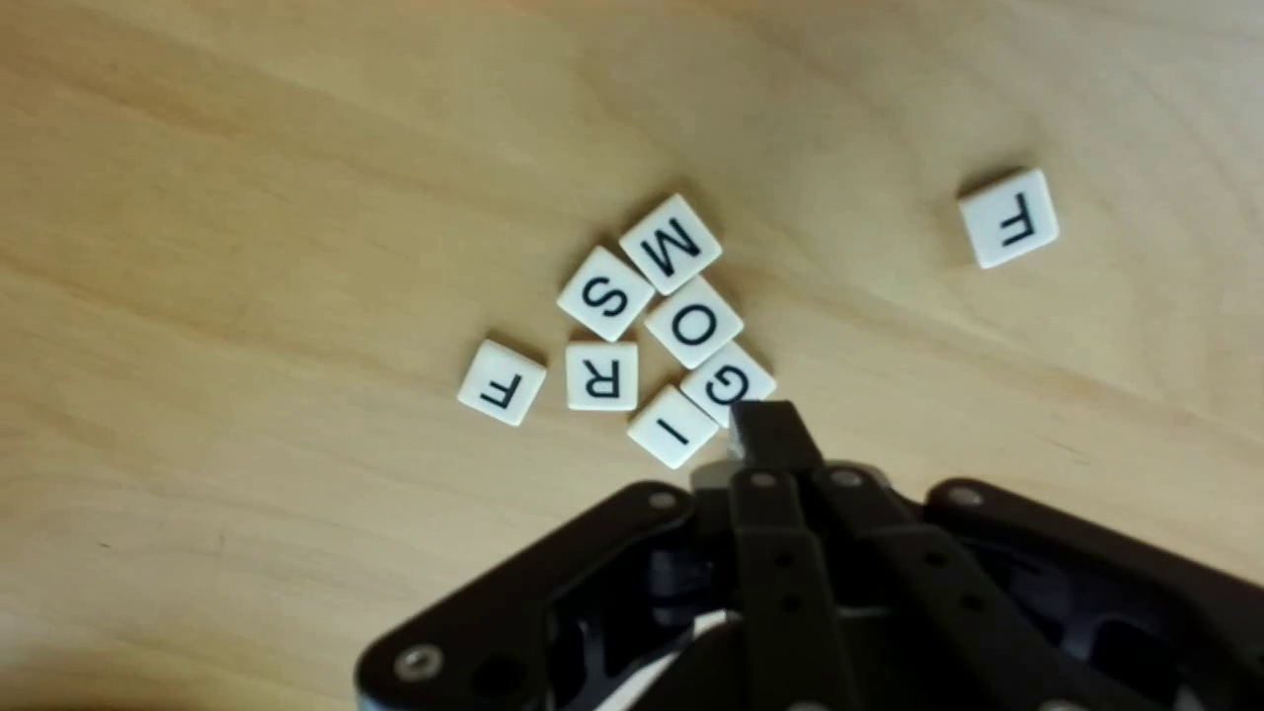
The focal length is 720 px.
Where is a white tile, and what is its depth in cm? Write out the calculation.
Position in the image: (669, 245)
Edge pixels: (641, 270), (701, 221)
Size in the image = √((701 - 641)² + (270 - 221)²) = 77 px
Physical size ≈ 1.9 cm
Distance from the camera = focal length × physical size / size in the image = 720 × 1.9 / 77 = 17.8 cm
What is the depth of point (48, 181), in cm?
17.5
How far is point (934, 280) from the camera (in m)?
0.180
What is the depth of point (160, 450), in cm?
20.6
